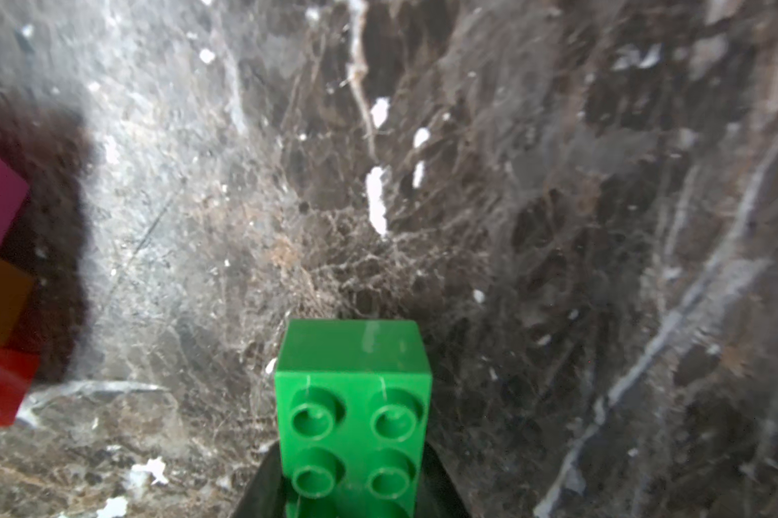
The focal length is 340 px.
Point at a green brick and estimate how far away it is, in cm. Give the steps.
Pixel: (354, 378)
Edge pixels: (280, 440), (423, 440)
Apparent size = 423 - 280 = 143 px
Real size: about 3.0 cm
Depth = focal length * real size / apparent size = 340 * 3.0 / 143 = 7.1 cm
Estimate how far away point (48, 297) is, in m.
0.101
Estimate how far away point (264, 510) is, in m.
0.069
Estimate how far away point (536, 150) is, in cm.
9.8
